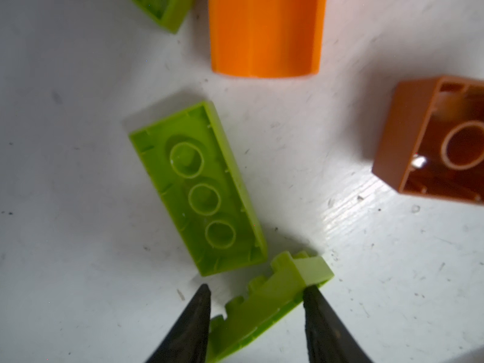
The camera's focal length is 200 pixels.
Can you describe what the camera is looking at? Several plastic toy bricks in green, orange and a brownish orange lie scattered on a pale, scuffed surface. Two dark gripper fingertips reach in from the bottom edge, close to one of the green bricks.
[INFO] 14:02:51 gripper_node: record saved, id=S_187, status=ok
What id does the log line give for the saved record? The saved record's id is S_187.
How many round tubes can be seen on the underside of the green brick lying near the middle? Three
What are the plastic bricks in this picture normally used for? Building toy models
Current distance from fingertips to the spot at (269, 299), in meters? 0.02
